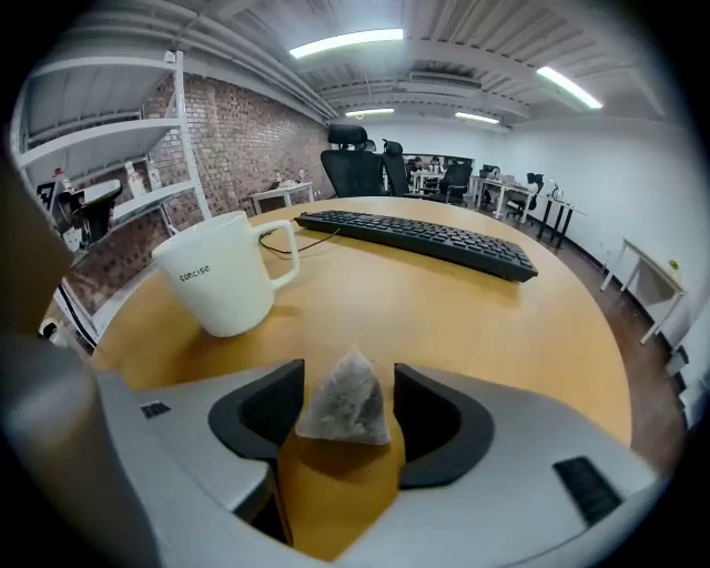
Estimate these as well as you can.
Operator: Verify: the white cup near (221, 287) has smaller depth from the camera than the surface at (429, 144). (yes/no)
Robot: Yes
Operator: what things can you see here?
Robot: i can see a mug, a keyboard, a small pyramid-shaped item, a wooden table, gripper jaws, shelves, office chairs, desks and ceiling lights.
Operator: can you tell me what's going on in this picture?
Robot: a gripper is over a round wooden table with a small pyramid-shaped item between its jaws, a mug and a keyboard nearby, and an office with chairs and desks in the background.
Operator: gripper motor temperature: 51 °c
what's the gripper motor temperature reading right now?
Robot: 51 °c
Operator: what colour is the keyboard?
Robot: the keyboard is black.
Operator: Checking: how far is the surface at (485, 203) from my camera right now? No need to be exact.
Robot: It's roughly 3.1 m from the lens.
